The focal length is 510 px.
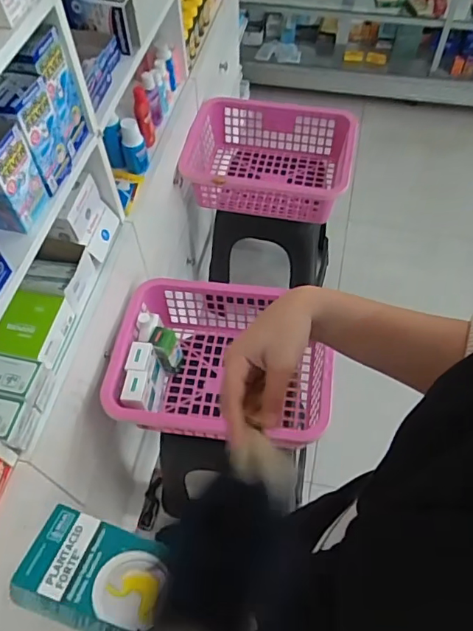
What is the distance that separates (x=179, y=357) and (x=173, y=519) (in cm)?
51.4

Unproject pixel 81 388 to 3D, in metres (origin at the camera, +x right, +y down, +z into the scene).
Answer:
(-0.282, 0.133, 0.924)

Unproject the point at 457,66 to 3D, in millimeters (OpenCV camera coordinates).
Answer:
(924, -1041, 2125)

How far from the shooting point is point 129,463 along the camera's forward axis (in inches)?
52.86

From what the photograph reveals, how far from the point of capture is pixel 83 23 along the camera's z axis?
914mm

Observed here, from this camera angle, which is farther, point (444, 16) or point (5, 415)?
point (444, 16)

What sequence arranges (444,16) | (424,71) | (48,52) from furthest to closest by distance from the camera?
1. (424,71)
2. (444,16)
3. (48,52)

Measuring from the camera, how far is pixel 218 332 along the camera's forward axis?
1130 millimetres

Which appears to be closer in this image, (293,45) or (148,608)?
(148,608)

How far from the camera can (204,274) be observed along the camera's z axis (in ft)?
5.515

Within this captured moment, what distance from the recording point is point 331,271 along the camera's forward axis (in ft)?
6.192

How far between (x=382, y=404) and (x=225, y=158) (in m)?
0.940

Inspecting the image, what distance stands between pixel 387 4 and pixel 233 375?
2.101 metres

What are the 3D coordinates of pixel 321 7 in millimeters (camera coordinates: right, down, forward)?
(351, -1270, 2090)

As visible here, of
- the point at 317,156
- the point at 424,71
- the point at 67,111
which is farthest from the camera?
the point at 424,71

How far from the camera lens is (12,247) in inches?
26.72

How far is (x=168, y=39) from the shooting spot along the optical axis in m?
1.169

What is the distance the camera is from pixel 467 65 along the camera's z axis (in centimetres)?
215.6

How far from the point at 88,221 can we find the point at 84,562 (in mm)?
670

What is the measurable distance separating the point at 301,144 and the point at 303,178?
93 mm

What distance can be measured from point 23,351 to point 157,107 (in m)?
0.642

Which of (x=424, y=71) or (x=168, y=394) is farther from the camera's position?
(x=424, y=71)

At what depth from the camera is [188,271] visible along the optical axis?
4.992 ft
